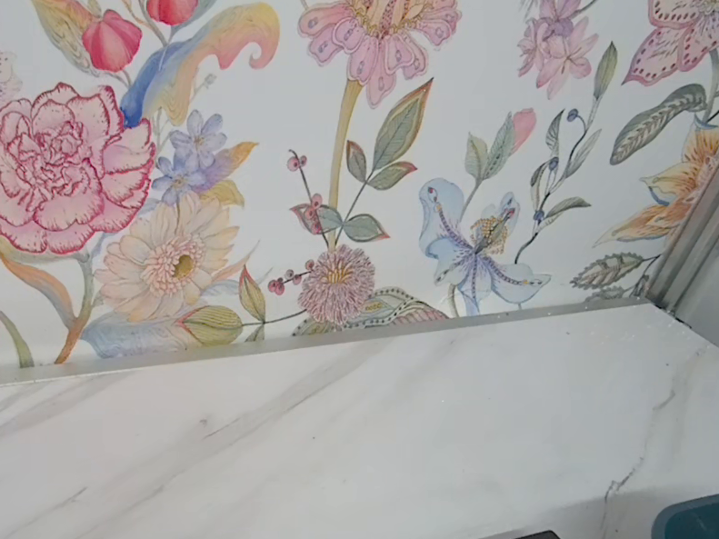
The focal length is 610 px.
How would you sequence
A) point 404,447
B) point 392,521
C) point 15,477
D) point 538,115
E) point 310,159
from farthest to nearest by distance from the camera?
point 538,115, point 310,159, point 404,447, point 392,521, point 15,477

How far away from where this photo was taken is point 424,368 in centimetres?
63.9

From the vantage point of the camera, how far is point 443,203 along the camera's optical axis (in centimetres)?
70.7

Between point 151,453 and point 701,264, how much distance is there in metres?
0.732

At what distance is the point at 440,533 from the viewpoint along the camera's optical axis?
1.507 feet

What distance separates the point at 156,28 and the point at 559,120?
0.433 meters

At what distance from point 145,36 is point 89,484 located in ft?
1.054

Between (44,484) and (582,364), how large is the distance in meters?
0.548

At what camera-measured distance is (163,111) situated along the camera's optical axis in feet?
1.644

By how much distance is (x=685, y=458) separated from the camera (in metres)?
0.614

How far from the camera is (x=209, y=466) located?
450 mm

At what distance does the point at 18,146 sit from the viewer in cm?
44.6

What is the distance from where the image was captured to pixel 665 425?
65.1cm

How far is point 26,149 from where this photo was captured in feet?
1.478

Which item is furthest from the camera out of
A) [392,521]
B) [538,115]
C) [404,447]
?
[538,115]

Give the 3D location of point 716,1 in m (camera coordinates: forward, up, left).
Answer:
(0.750, 0.231, -0.323)

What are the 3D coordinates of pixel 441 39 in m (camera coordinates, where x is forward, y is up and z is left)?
(0.615, 0.185, -0.061)

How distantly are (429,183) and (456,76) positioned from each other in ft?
0.311

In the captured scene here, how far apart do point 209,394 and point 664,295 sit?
64.7 centimetres

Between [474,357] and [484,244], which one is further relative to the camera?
[484,244]

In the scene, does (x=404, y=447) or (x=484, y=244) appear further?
(x=484, y=244)

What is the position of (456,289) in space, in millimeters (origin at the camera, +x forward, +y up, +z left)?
(777, -26, -103)

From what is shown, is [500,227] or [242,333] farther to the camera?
[500,227]
